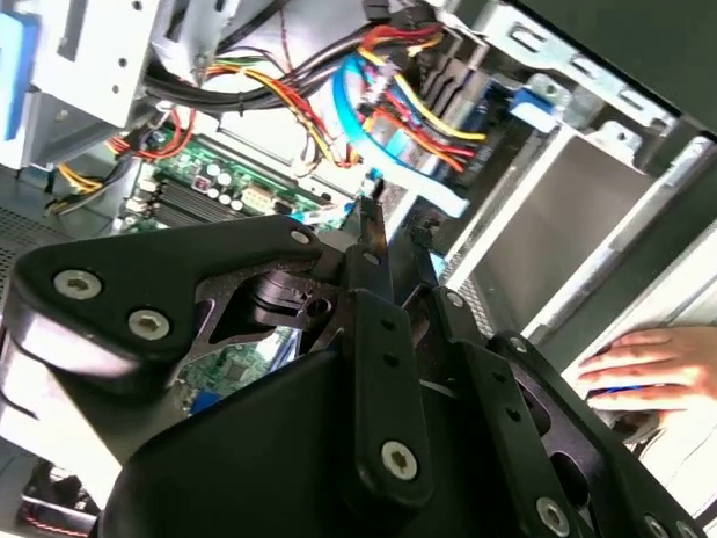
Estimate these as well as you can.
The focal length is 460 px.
Where along the depth axis is pixel (635, 196), counting from the camera, in centimetres? Roughly is fine. Answer: 19 centimeters.
What is the true 3D distance from pixel (161, 481) to pixel (247, 38), in centimetres? Roughly is fine. Answer: 31 centimeters.
For this image, determine the depth of pixel (269, 165). Give it in centimetres. Roughly is fine. Answer: 34 centimeters.
From this vantage point, how far off is pixel (196, 393), in centimetres? Roughly is fine. Answer: 43 centimeters.
